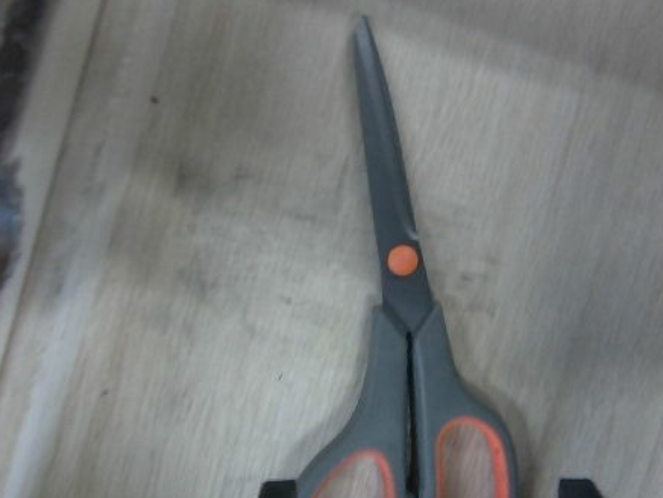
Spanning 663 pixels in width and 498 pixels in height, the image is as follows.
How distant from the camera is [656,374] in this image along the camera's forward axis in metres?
0.245

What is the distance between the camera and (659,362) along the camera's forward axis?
24.5 cm

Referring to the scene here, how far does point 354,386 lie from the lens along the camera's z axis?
0.237 m

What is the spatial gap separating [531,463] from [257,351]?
0.104 metres

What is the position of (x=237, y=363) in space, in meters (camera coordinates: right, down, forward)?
(-0.031, 0.038, 0.234)

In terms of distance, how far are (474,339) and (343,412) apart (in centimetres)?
5.1

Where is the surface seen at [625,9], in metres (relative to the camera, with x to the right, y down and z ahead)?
(0.103, -0.084, 0.241)

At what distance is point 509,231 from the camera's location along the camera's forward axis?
0.239m

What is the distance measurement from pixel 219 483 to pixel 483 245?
0.119m

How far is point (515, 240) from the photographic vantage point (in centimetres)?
24.0

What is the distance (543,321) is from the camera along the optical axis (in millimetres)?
241

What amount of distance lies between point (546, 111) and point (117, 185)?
144mm

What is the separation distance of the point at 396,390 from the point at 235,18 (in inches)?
5.19

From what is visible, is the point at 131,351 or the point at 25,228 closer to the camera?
the point at 25,228

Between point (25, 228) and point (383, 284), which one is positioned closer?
point (25, 228)

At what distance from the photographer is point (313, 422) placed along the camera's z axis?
23.6cm

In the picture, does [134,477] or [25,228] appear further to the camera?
[134,477]

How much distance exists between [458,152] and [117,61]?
4.38 inches

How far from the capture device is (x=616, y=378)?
0.244 meters

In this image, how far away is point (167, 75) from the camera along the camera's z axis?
0.753 feet

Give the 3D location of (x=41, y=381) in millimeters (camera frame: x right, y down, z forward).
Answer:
(-80, 37, 199)
